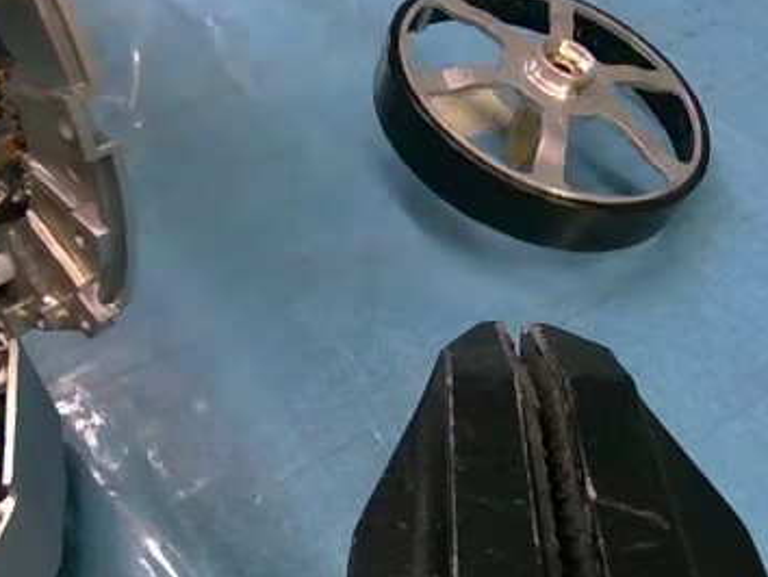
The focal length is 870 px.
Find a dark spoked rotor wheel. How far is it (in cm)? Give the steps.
Pixel: (450, 129)
Opposite edges: (389, 39), (691, 190)
Size in the image = sqrt((691 - 389)^2 + (190 - 39)^2) = 338 px
True size: about 8.1 cm
Distance from the camera = focal length * true size / size in the image = 870 * 8.1 / 338 = 20.8 cm
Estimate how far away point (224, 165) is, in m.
0.230
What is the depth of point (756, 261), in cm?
20.7
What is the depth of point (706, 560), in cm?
6.4
